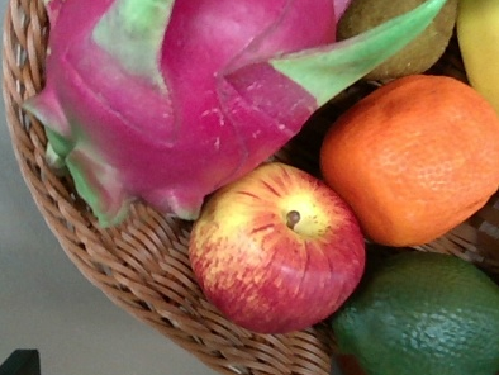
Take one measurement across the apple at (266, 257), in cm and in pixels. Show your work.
Real size: about 7.2 cm
Edge pixels: (204, 294), (350, 208)
Size in pixels = sqrt((350 - 204)^2 + (294 - 208)^2) = 169 px
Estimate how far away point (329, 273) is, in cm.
19.0
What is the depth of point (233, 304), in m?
0.198
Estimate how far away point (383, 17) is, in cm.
19.9
